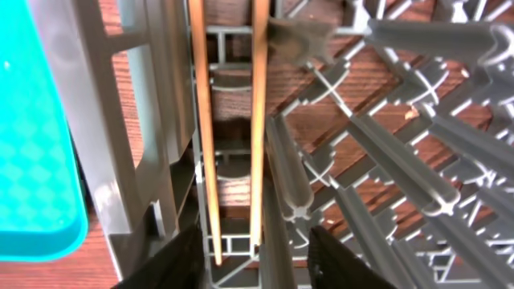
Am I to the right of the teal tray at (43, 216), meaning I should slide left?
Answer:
Yes.
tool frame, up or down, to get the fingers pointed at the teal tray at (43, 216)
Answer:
Go down.
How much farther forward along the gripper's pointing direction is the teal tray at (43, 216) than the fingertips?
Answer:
3.3 in in the pointing direction.
